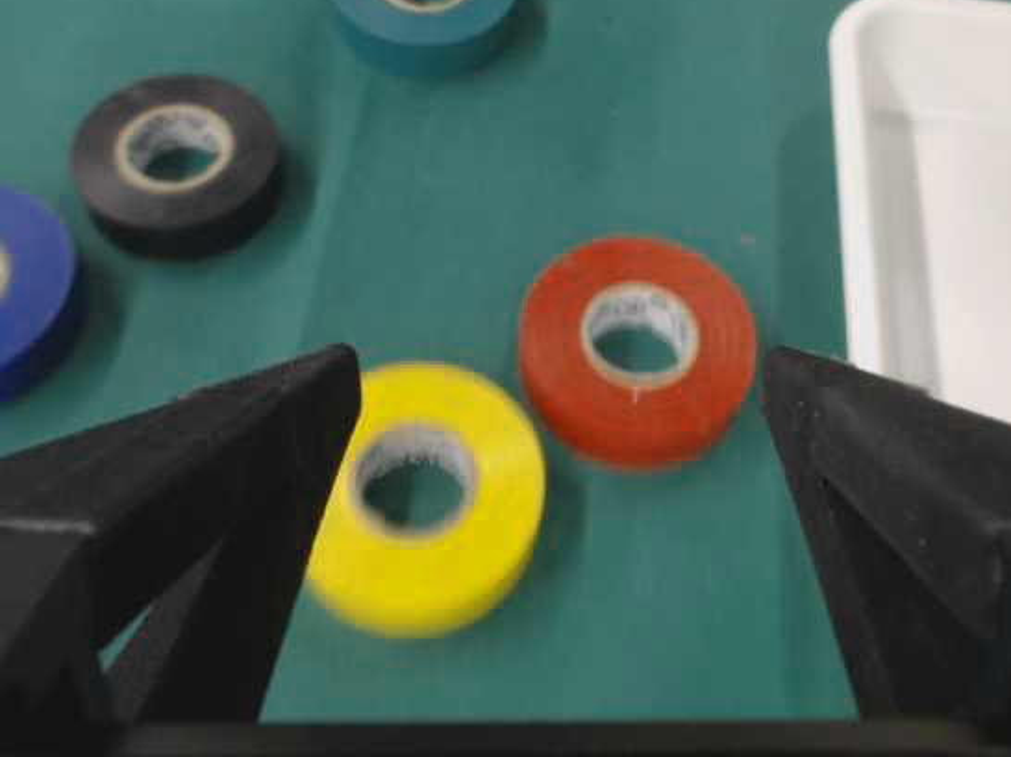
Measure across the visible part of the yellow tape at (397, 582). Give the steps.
Actual size: about 7.7 cm
Endpoints: (397, 635), (474, 374)
Size in the image = sqrt((474 - 397)^2 + (635 - 374)^2) = 272 px
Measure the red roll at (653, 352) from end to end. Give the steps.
Actual size: about 7.1 cm
Endpoints: (521, 352), (756, 352)
Size in the image = 756 - 521 = 235 px
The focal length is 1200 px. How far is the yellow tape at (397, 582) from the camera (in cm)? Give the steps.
Depth = focal length * actual size / size in the image = 1200 * 7.7 / 272 = 34.0 cm
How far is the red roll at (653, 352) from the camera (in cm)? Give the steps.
Depth = focal length * actual size / size in the image = 1200 * 7.1 / 235 = 36.3 cm
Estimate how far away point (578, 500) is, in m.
0.348
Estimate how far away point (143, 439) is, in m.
0.111
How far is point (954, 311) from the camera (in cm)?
39.5
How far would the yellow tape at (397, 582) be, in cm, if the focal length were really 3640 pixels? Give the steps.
Depth = focal length * actual size / size in the image = 3640 * 7.7 / 272 = 103.0 cm
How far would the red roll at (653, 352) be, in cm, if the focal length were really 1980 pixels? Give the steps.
Depth = focal length * actual size / size in the image = 1980 * 7.1 / 235 = 59.8 cm
